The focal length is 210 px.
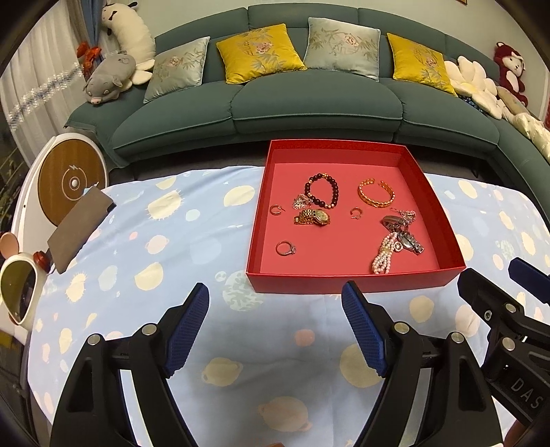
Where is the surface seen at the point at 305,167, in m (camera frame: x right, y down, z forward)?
(0.050, -0.110, 0.355)

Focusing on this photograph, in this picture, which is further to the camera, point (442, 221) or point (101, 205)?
point (101, 205)

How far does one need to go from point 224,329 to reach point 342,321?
125 mm

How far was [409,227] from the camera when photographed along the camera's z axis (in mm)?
260

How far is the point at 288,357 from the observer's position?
18.4cm

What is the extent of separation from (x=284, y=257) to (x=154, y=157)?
1405mm

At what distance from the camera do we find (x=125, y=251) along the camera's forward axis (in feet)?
0.930

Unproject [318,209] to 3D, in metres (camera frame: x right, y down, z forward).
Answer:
(0.055, -0.028, 0.278)

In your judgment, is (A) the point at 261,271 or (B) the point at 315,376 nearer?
(B) the point at 315,376

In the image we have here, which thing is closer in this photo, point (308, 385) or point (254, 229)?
point (308, 385)

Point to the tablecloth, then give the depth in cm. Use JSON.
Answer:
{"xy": [138, 261], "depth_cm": 26.9}

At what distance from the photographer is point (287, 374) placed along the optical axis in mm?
173

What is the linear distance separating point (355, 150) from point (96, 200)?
1.827 feet

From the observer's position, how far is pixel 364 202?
296 millimetres

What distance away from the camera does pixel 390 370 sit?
0.054 m

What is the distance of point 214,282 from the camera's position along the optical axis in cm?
24.3

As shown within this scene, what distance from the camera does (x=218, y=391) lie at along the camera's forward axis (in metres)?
0.164

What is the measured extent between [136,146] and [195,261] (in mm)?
944
